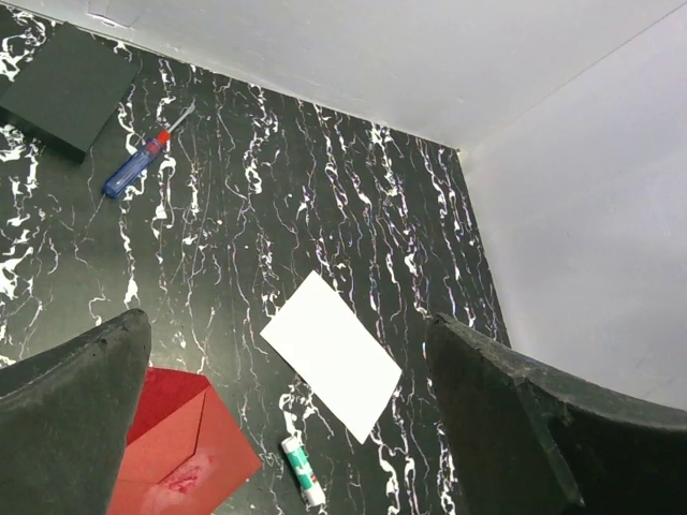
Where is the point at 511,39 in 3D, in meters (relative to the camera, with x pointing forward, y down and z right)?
(0.799, -0.361, 0.275)

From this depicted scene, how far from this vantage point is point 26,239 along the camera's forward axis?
1.467 feet

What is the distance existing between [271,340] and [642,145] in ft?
2.321

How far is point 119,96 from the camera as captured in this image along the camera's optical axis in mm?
548

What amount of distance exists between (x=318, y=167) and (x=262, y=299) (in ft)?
0.873

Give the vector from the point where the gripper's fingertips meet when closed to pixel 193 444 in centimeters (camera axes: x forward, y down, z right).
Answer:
(33.8, 18.4, -14.4)

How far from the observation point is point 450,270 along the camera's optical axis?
89.5cm

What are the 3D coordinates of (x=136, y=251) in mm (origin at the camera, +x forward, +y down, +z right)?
(520, -7, -242)

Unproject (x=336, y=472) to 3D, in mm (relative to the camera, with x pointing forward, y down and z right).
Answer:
(588, 274, -10)

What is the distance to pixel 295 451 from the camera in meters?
0.543

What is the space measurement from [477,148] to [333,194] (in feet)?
1.507

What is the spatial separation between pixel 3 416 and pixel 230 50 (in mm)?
716

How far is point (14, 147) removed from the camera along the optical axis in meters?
0.470

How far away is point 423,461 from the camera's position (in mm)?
689

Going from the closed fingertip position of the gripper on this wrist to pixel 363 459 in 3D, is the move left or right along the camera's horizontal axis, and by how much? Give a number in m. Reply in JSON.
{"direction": "right", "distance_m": 0.044}

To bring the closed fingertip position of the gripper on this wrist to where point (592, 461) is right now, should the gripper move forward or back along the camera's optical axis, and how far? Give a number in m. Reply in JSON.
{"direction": "back", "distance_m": 0.077}

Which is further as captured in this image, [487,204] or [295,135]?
[487,204]

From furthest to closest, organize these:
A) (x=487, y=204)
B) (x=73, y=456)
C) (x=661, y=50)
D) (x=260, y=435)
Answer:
1. (x=487, y=204)
2. (x=661, y=50)
3. (x=260, y=435)
4. (x=73, y=456)

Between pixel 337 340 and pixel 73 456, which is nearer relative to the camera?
pixel 73 456

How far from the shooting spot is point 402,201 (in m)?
0.877

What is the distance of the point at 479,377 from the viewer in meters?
0.111

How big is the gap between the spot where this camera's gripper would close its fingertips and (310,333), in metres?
0.500

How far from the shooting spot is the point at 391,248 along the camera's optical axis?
31.97 inches

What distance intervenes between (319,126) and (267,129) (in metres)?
0.115

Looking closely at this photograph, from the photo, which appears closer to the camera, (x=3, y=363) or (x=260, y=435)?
(x=3, y=363)

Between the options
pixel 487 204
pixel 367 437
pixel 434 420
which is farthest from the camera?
pixel 487 204

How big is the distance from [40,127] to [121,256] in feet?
0.544
